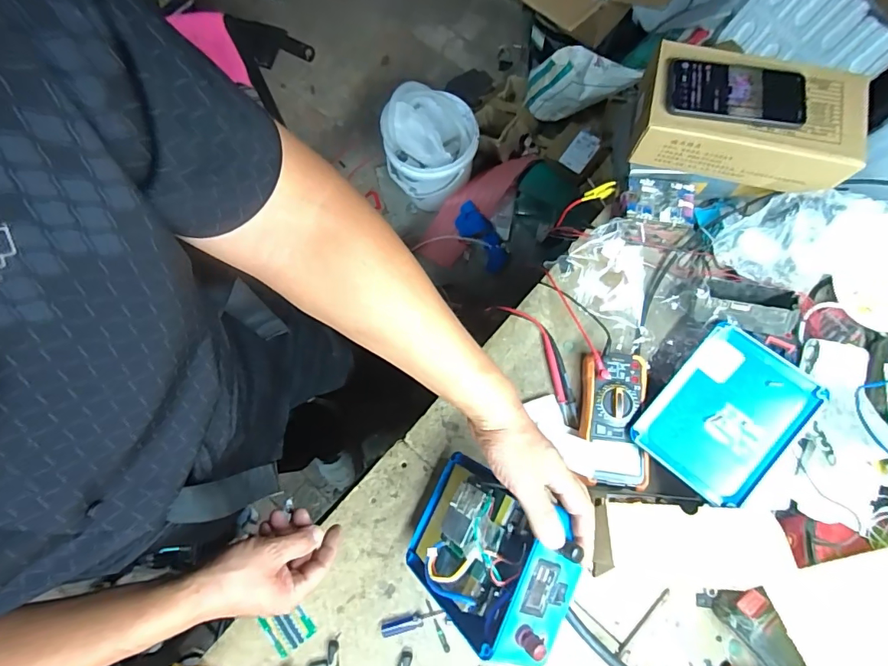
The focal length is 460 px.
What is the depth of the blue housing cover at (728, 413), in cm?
57.1
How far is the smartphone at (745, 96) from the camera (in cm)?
56.4
